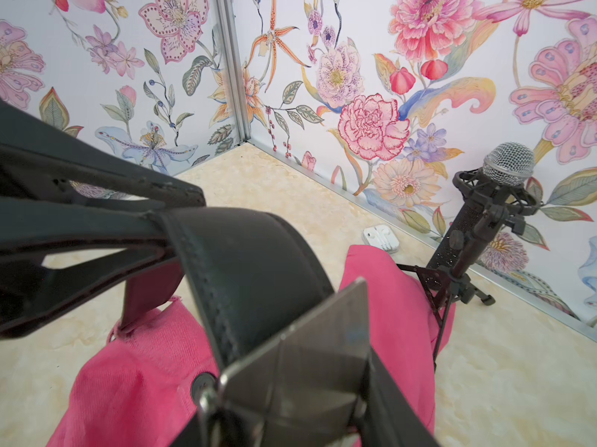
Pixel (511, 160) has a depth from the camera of 28cm.
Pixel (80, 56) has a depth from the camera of 48cm.
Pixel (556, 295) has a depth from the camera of 41cm.
